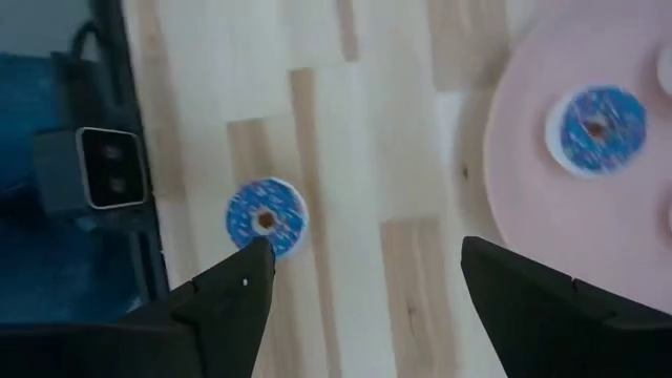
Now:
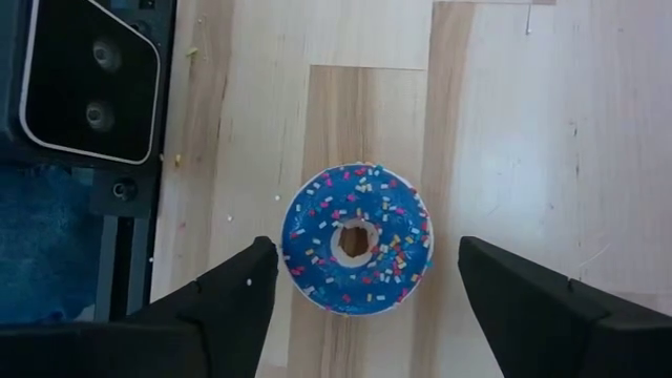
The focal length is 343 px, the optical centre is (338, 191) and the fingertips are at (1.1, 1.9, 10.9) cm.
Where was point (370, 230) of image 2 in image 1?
[276, 211]
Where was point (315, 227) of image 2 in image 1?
[241, 218]
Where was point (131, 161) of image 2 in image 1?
[138, 202]
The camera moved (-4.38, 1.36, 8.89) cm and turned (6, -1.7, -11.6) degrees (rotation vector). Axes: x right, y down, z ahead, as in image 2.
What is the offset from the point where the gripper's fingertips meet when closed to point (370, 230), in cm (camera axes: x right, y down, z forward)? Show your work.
Match in image 1: (276, 211)
Lens distortion: small
Without the rotation = (276, 211) rotated by (-6, 1.7, 11.6) degrees = (279, 235)
Parallax in x = 279 - 370 = -91 px
Pixels from centre = 279 - 338 = -59 px
Depth = (focal length * move right - pixels from centre * move ahead) / parallax = (343 * (-4.38) - (-59) * 8.89) / (-91) = (-1502.34 - (-524.51)) / (-91) = -977.83 / (-91) = 10.7 cm
Right of the camera = (x - centre x) * depth / focal length = (370 - 338) * 10.7 / 343 = 1.0 cm
Down from the camera = (y - centre y) * depth / focal length = (230 - 191) * 10.7 / 343 = 1.2 cm
Offset = (right, down, depth) - fingertips = (1.0, 1.2, 10.7) - (1.1, 1.9, 10.9) = (-0.1, -0.7, -0.2) cm
If I closed now, would that point be between the fingertips? yes
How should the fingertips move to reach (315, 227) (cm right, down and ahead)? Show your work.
Match in image 1: (241, 218)
Lens distortion: small
Without the rotation = (241, 218) rotated by (-6, 1.7, 11.6) degrees = (244, 235)
Parallax in x = 244 - 315 = -71 px
Pixels from centre = 244 - 338 = -94 px
Depth = (focal length * move right - pixels from centre * move ahead) / parallax = (343 * (-4.38) - (-94) * 8.89) / (-71) = (-1502.34 - (-835.66)) / (-71) = -666.68 / (-71) = 9.4 cm
Right of the camera = (x - centre x) * depth / focal length = (315 - 338) * 9.4 / 343 = -0.6 cm
Down from the camera = (y - centre y) * depth / focal length = (227 - 191) * 9.4 / 343 = 1.0 cm
Offset = (right, down, depth) - fingertips = (-0.6, 1.0, 9.4) - (1.1, 1.9, 10.9) = (-1.7, -0.9, -1.5) cm
If I closed now, would that point be between the fingertips? maybe
